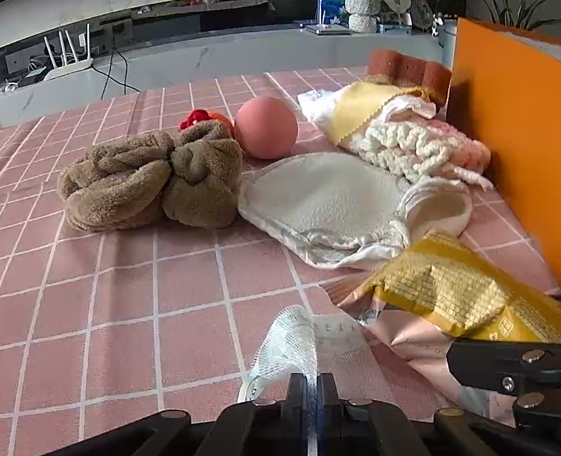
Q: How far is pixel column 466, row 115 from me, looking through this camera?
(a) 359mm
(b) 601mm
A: (a) 359mm
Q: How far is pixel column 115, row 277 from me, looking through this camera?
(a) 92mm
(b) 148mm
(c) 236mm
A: (c) 236mm
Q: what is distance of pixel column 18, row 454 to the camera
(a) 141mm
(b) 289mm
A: (a) 141mm
